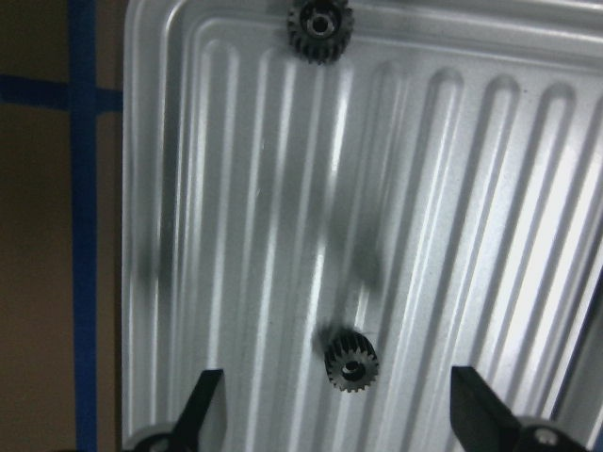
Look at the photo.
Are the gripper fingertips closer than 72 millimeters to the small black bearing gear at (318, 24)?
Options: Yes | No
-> No
